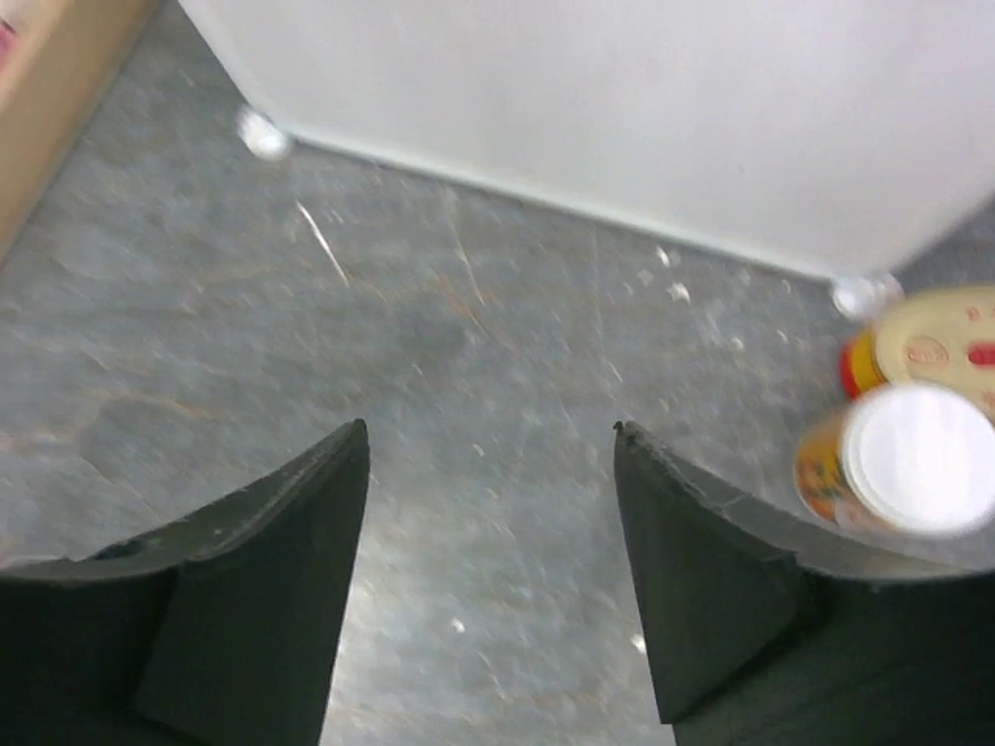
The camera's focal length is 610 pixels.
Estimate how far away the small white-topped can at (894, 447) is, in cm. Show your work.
Real size ≈ 6.4 cm
Edges: (894, 386), (894, 530)
Apparent size = 530 - 386 = 144 px
Depth = focal length × real size / apparent size = 610 × 6.4 / 144 = 27.1 cm
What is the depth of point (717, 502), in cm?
9.5
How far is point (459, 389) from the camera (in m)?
0.366
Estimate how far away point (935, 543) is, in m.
0.321
